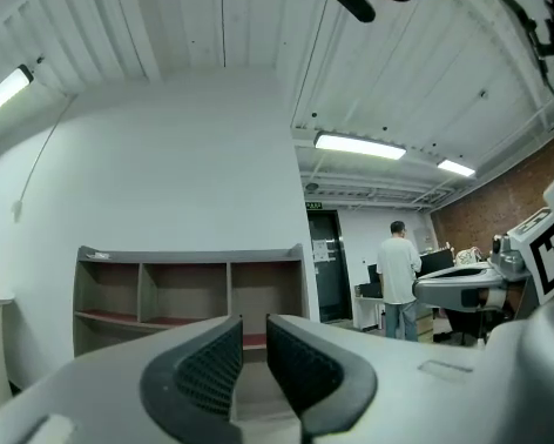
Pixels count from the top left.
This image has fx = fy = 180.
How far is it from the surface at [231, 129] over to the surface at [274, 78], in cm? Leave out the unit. 75.8
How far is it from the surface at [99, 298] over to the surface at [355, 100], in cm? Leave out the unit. 259.9
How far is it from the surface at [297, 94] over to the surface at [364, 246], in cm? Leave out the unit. 334.9
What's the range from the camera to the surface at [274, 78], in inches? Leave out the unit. 48.1
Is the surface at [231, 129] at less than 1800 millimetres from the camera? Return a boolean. True
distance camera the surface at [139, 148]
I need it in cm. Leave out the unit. 76.8
